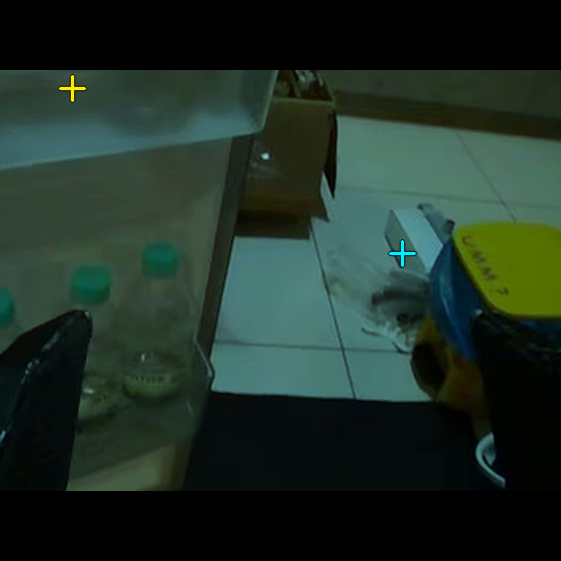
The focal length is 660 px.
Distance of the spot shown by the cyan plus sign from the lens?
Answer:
1430mm
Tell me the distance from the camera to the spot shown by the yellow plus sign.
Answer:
346mm
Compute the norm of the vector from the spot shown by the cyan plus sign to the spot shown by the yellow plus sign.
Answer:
1148mm
